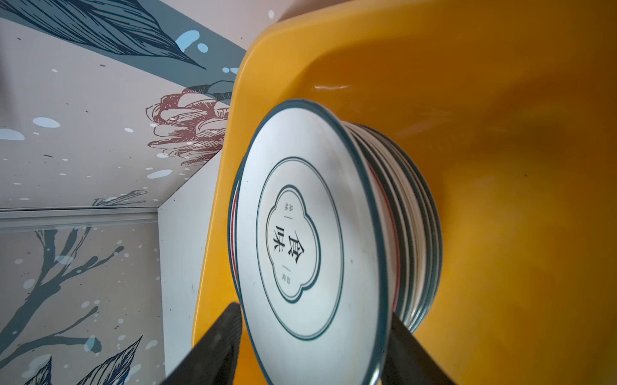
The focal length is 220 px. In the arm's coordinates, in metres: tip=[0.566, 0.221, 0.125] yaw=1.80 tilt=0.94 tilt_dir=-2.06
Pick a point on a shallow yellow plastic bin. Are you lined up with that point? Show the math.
Shallow yellow plastic bin: at (525, 241)
Going straight down, the gripper lands at: (326, 303)
Offset right in the image ≈ 0.069 m
Offset up in the image ≈ 0.025 m
Image right, in the arm's axes = (cos(yaw), sin(yaw)) = (cos(1.80), sin(1.80)) = (-0.227, 0.974)
Image up, in the arm's axes = (-sin(yaw), cos(yaw)) = (-0.974, -0.227)
Move = offset right * image right + offset up * image up = 0.069 * (-0.227, 0.974) + 0.025 * (-0.974, -0.227) = (-0.040, 0.062) m
Target = tip + move = (0.566, 0.221) + (-0.040, 0.062) = (0.526, 0.283) m
Distance to move = sqrt((-0.040)^2 + 0.062^2) = 0.074 m
Lined up (within 0.02 m)? 0.074 >= 0.02, so no
